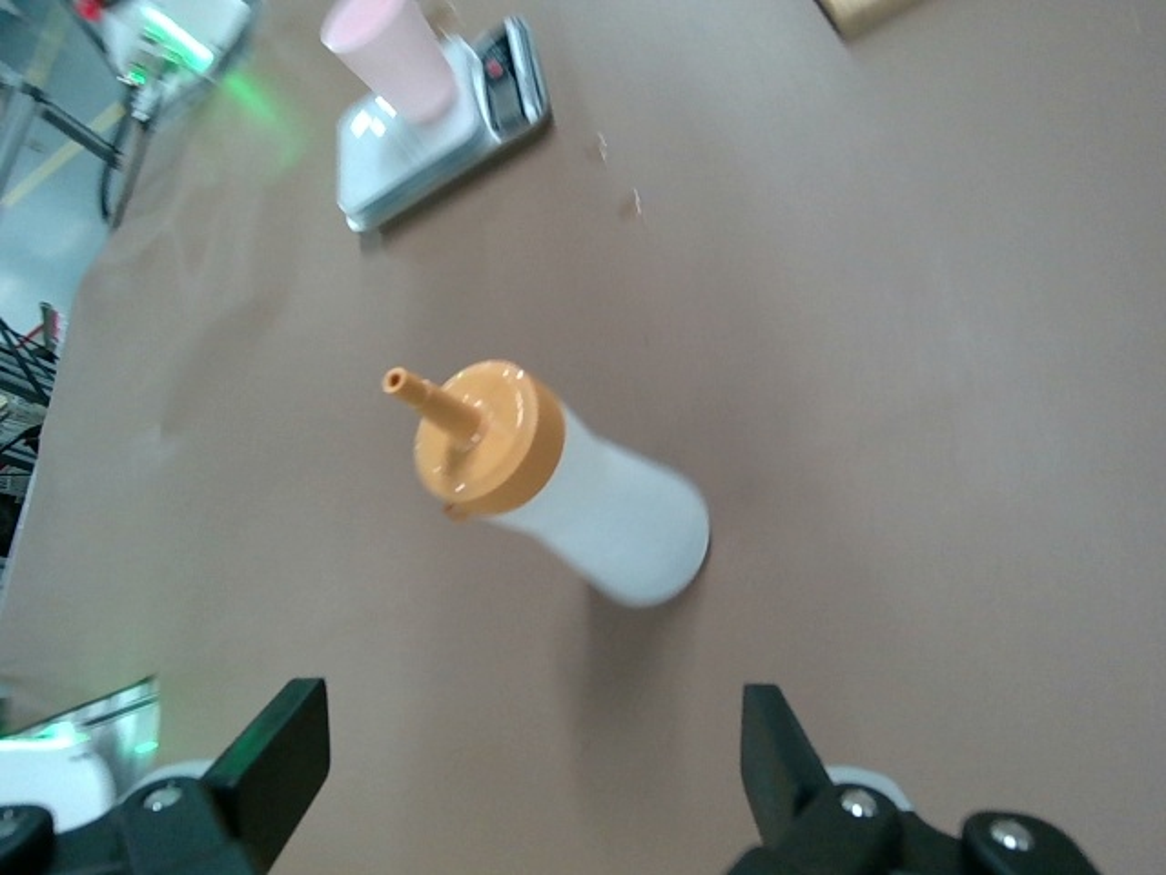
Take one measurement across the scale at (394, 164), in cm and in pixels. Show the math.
Actual span ≈ 20.0 cm
Edges: (338, 178), (538, 61)
Span in the image = √((538 - 338)² + (178 - 61)²) = 232 px
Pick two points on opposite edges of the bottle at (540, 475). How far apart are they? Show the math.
Actual span ≈ 4.8 cm
Edges: (505, 528), (578, 419)
Span in the image = √((578 - 505)² + (528 - 419)²) = 131 px
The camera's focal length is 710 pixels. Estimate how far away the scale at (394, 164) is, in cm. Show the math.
Distance from the camera = focal length × actual span / span in the image = 710 × 20.0 / 232 = 61.2 cm
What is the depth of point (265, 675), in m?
0.470
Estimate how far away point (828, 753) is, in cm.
29.2
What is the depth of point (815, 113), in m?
0.435
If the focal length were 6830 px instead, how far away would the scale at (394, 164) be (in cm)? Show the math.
Distance from the camera = focal length × actual span / span in the image = 6830 × 20.0 / 232 = 588.8 cm
